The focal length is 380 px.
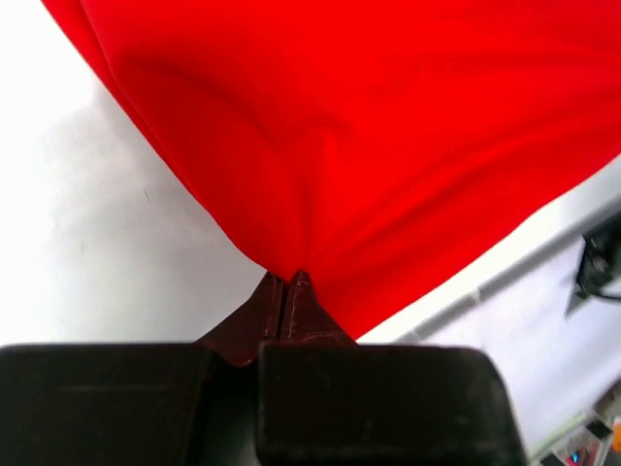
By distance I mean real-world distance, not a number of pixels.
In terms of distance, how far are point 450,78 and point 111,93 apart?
15.9 cm

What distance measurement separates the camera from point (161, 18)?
0.137m

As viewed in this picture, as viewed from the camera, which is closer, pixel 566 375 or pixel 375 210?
pixel 375 210

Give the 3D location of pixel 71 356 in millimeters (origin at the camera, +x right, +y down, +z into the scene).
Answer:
(-21, 11, 35)

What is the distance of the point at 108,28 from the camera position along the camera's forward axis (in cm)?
13.5

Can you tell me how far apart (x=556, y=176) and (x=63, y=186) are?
260 mm

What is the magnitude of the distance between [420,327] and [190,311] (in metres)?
0.196

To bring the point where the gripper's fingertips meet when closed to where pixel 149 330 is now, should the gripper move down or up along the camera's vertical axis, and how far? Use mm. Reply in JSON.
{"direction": "down", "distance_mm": 36}

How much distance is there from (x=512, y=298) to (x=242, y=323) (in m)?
0.344

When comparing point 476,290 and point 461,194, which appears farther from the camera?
point 476,290

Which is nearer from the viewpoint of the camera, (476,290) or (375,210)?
(375,210)

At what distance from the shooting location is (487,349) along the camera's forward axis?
0.384m

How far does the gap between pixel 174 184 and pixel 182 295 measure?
65 mm

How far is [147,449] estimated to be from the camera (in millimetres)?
30

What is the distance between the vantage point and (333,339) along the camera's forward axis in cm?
8.1

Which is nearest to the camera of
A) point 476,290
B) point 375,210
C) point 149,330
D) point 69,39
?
point 69,39

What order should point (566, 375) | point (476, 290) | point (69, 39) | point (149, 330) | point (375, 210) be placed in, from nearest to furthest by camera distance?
point (69, 39)
point (375, 210)
point (149, 330)
point (476, 290)
point (566, 375)

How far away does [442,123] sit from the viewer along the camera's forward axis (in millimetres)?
199

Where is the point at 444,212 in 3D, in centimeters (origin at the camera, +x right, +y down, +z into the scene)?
(7.6, -1.3, 20.3)

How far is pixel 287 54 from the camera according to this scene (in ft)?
0.523

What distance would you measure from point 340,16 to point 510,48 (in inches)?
3.88

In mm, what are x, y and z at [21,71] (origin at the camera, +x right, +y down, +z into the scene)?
(-105, -62, 141)

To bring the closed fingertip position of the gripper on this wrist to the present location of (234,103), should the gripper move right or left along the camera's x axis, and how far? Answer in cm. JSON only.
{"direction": "left", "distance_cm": 2.4}

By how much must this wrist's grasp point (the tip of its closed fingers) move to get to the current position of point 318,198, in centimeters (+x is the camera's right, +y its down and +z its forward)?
(1.3, -3.5, 3.1)

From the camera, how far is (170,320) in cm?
21.6

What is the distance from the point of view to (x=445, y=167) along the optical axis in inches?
8.00

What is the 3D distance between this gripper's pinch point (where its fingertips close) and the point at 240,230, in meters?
0.039
